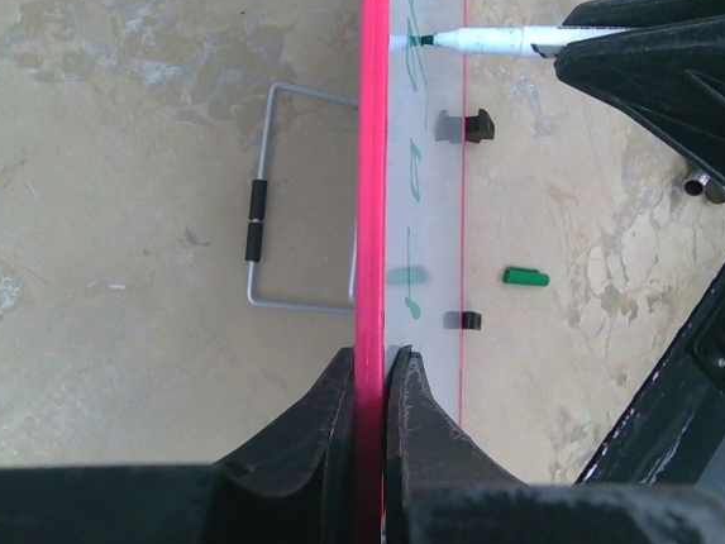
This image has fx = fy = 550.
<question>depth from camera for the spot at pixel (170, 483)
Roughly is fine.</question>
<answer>3cm.</answer>
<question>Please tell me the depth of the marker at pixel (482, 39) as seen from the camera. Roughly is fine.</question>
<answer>18cm.</answer>
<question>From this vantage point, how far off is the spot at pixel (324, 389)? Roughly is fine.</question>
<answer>11cm.</answer>
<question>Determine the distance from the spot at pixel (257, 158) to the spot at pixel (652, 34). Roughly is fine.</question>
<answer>27cm.</answer>
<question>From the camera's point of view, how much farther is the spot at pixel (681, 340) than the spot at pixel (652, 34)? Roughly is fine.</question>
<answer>35cm.</answer>
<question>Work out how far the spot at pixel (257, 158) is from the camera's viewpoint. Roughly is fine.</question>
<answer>38cm.</answer>
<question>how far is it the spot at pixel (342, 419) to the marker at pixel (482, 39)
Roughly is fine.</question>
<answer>14cm.</answer>
